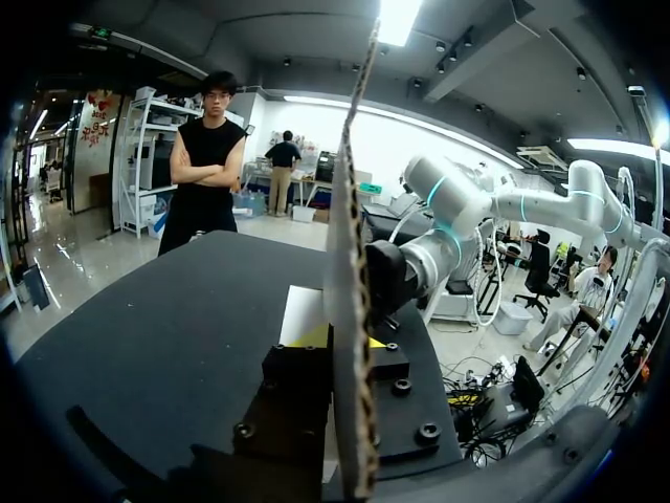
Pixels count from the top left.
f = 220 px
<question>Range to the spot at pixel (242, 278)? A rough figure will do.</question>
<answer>Approx. 0.5 m.</answer>
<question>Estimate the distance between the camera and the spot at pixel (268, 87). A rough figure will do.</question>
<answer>Approx. 3.8 m.</answer>
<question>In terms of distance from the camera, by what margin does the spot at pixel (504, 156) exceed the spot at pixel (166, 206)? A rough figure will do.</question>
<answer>Approx. 1.5 m.</answer>
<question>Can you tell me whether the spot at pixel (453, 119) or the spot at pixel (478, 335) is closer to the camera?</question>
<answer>The spot at pixel (478, 335).</answer>
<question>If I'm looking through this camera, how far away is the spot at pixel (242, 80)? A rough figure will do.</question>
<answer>Approx. 3.4 m.</answer>
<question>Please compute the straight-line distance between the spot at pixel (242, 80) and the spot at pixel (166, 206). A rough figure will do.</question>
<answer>Approx. 3.2 m.</answer>
